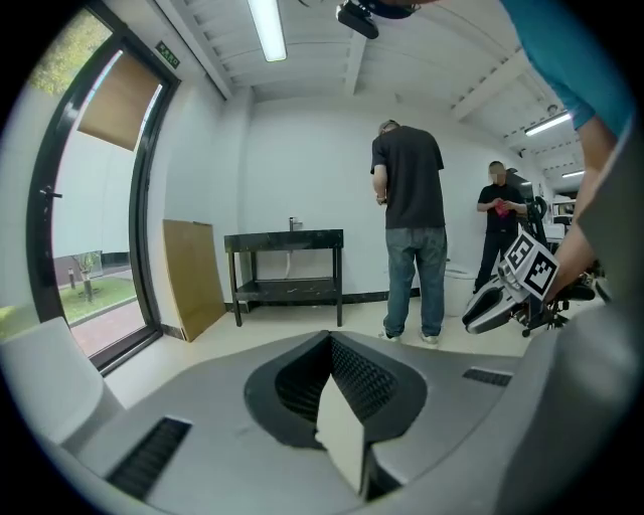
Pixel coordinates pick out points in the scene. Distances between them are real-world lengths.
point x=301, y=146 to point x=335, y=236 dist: 1.27 m
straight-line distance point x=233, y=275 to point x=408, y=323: 1.66 m
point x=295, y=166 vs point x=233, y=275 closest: point x=233, y=275
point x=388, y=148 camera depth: 0.78 m
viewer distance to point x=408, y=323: 1.23 m
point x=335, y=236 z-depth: 1.19 m
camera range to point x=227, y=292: 1.54 m
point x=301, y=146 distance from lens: 1.59 m
